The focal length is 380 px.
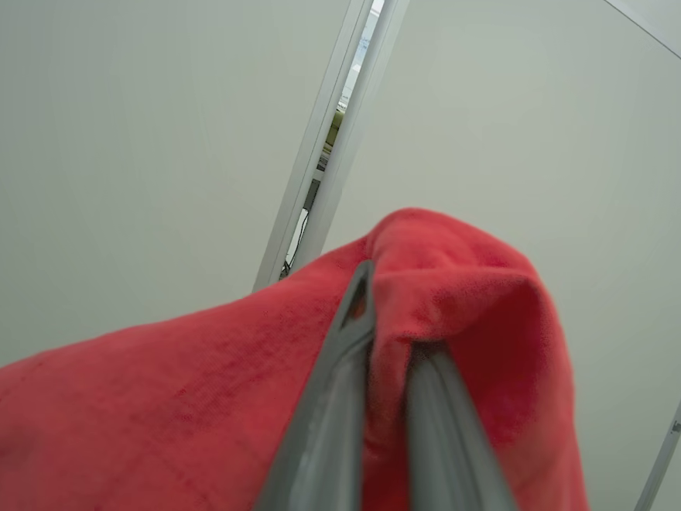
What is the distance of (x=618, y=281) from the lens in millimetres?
718

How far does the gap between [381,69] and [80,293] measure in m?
0.507

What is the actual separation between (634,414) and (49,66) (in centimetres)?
124.4

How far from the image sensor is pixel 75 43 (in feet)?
1.536

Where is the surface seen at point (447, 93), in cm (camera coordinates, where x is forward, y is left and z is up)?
(57.4, -16.6, 25.4)

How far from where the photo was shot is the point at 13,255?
1.618ft

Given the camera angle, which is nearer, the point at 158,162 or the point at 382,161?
the point at 158,162

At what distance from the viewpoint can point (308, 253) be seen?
0.585 metres

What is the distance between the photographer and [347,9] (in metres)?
0.530

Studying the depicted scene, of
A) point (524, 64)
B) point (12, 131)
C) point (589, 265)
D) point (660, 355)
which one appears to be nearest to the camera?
point (12, 131)

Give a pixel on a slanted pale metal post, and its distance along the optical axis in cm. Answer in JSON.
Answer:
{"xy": [314, 131], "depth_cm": 55.3}

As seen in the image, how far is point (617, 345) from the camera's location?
29.63 inches

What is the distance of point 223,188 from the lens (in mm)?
538

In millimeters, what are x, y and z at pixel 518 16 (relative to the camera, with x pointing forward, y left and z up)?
(569, -285, 386)

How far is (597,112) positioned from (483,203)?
28.4 cm

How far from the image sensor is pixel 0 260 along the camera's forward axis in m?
0.491

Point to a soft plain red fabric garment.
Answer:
(128, 419)

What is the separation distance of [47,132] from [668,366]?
1244mm

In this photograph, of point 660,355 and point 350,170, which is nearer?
point 350,170
